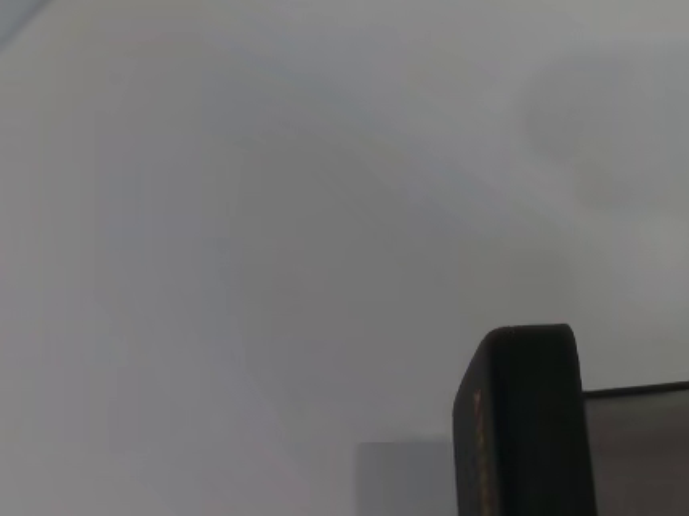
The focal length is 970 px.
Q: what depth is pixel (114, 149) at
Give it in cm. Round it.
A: Estimated at 38 centimeters.
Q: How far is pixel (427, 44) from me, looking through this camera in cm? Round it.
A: That's 38 centimeters.
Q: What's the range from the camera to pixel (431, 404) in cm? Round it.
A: 33 centimeters or so.
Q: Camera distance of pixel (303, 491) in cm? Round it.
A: Depth: 32 centimeters.
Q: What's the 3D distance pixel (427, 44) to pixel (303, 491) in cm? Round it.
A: That's roughly 17 centimeters.
